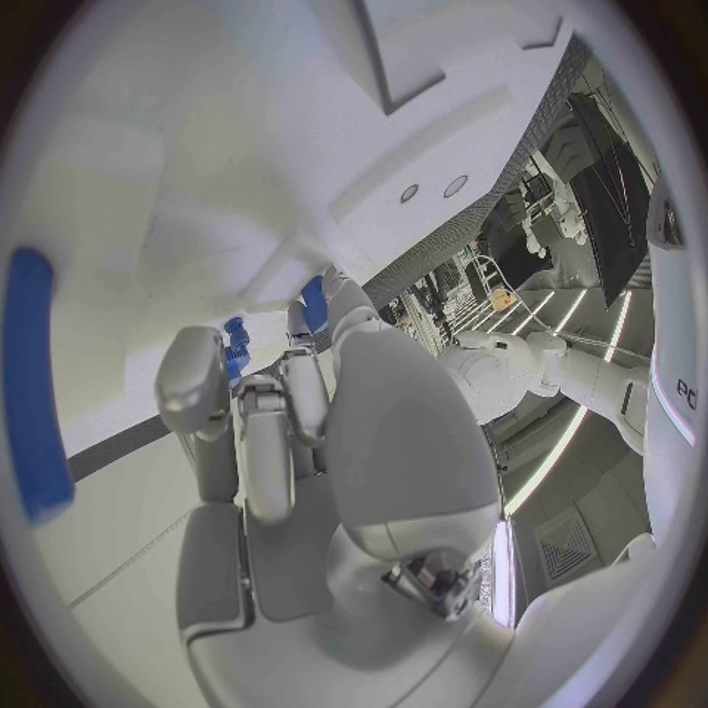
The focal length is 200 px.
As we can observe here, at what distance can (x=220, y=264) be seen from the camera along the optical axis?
0.234 ft

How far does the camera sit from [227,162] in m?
0.041

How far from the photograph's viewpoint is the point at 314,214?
0.083 m

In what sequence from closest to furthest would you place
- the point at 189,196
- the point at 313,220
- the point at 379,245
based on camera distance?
1. the point at 189,196
2. the point at 313,220
3. the point at 379,245

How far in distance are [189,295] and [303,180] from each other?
0.204 feet

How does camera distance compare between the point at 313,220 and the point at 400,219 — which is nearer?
the point at 313,220

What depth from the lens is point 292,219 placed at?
3.06 inches

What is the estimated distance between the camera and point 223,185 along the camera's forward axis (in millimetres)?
46

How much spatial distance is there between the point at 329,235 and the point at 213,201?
0.220ft

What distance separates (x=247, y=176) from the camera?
0.049 meters

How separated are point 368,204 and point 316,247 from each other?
34 mm

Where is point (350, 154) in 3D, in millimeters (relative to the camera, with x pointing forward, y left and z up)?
(62, -1, 62)

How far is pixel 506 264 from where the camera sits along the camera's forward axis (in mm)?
2552

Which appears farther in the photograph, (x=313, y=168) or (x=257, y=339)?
(x=257, y=339)

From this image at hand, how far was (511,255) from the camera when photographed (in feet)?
8.079

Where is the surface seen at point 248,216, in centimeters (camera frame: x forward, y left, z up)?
(6.2, 3.6, 4.1)

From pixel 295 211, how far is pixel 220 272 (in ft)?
0.128

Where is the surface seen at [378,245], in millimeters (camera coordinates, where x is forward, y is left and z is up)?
(155, -26, 72)

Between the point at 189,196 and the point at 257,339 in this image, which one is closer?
the point at 189,196

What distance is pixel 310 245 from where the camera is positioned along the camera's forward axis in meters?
0.102

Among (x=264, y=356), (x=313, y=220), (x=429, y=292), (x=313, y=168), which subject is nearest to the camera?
(x=313, y=168)

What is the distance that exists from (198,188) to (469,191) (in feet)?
0.671

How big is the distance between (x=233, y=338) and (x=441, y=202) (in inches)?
7.15
